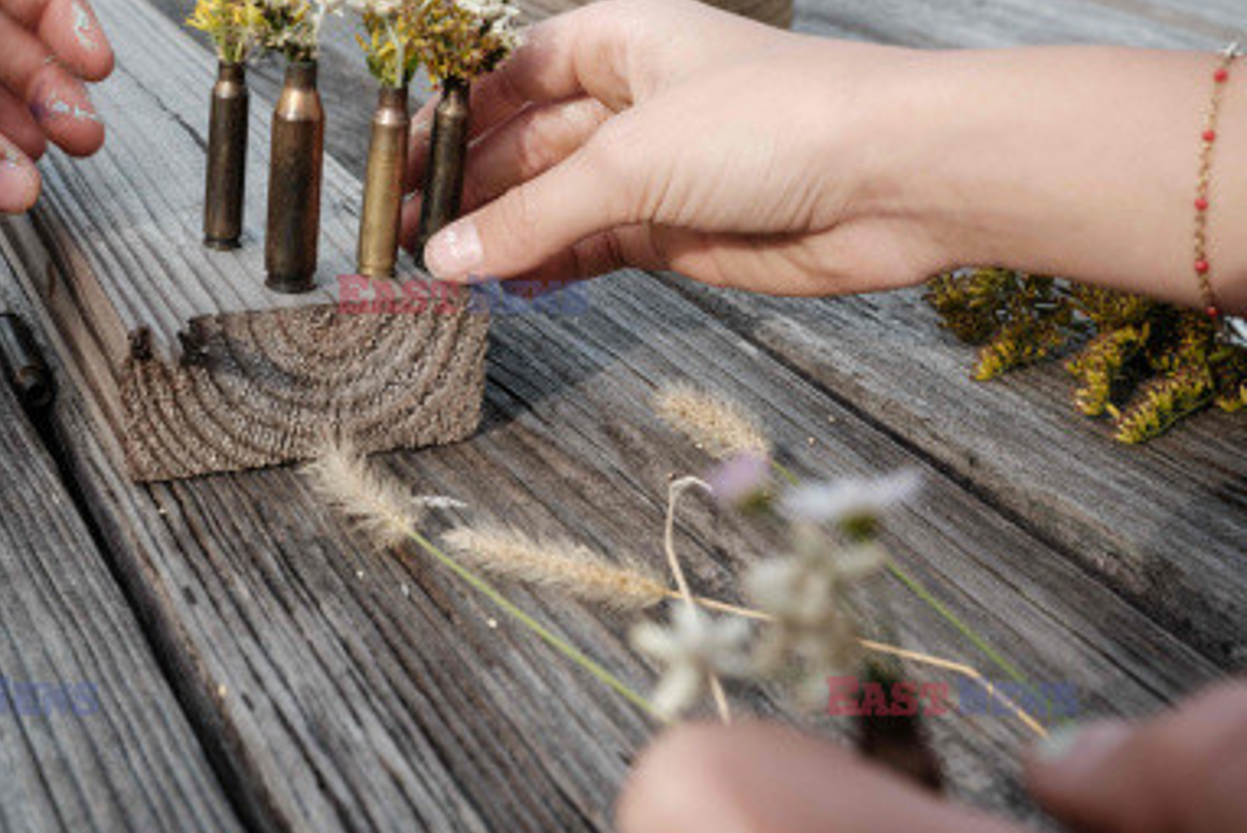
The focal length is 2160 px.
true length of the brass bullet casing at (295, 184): 0.050 m.
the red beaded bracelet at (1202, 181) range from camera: 0.445 m.
